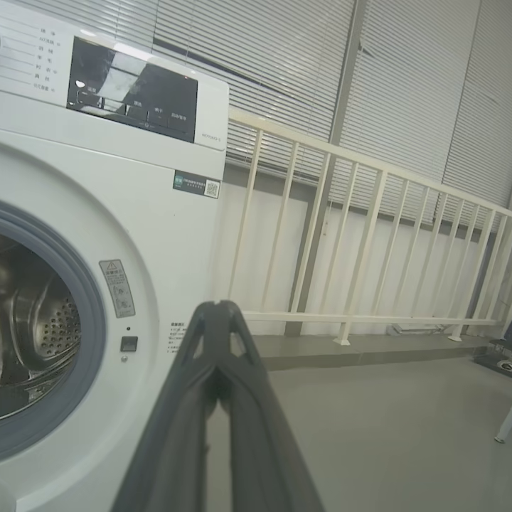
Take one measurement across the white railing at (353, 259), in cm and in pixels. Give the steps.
Physical size ≈ 77.3 cm
Opposite edges: (337, 322), (379, 160)
Size in pixels = √((379 - 337)² + (322 - 160)²) = 167 px
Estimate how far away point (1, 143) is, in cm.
33.9
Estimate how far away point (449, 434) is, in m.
1.19
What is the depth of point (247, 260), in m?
1.50
